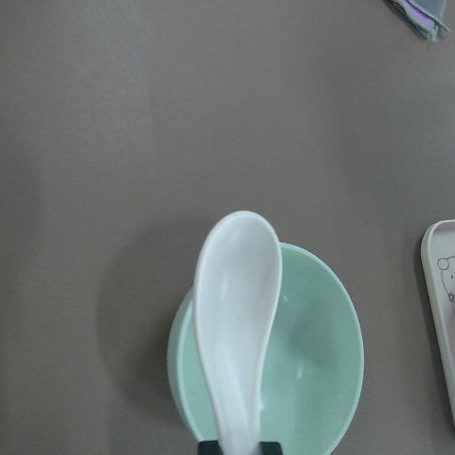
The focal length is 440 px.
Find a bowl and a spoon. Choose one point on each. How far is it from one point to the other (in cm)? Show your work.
Bowl: at (313, 370), depth: about 30.2 cm
Spoon: at (233, 303), depth: about 17.3 cm
Gap across the image: about 9.1 cm
Depth gap = 30.2 - 17.3 = 12.9 cm
Total distance = sqrt(gap across the image^2 + depth gap^2) = sqrt(9.1^2 + 12.9^2) = 15.8 cm
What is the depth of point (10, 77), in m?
0.27
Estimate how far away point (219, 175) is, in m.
0.33
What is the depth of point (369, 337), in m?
0.37
